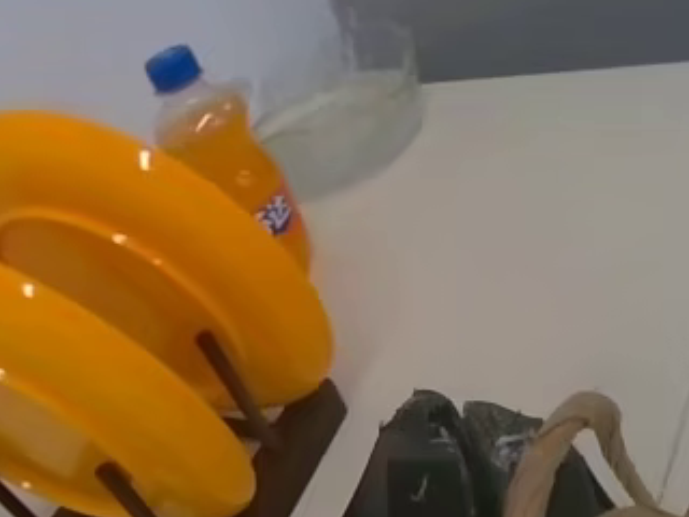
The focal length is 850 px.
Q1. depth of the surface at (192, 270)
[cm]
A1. About 33.1 cm

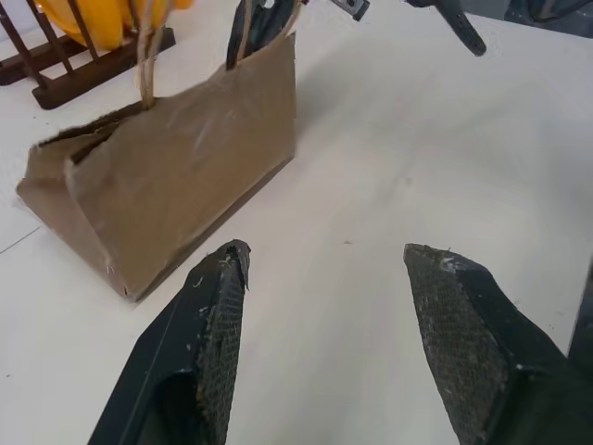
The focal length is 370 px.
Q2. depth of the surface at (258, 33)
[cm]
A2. About 25.8 cm

